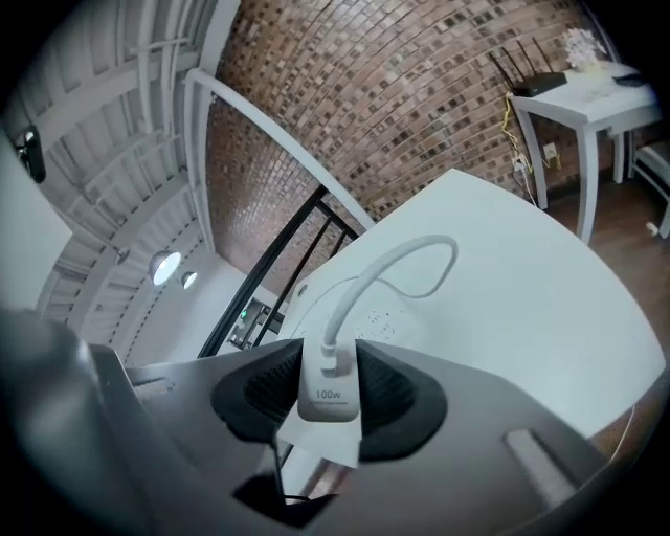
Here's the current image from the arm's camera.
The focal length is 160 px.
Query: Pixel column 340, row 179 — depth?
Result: About 1.16 m
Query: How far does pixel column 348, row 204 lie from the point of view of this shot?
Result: About 1.16 m
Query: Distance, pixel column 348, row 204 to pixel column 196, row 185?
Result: About 2.41 m
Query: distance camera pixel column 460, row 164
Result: About 0.70 m
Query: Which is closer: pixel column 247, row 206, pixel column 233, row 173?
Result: Pixel column 233, row 173
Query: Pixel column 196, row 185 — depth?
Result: About 1.80 m
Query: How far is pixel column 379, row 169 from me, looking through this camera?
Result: About 0.97 m
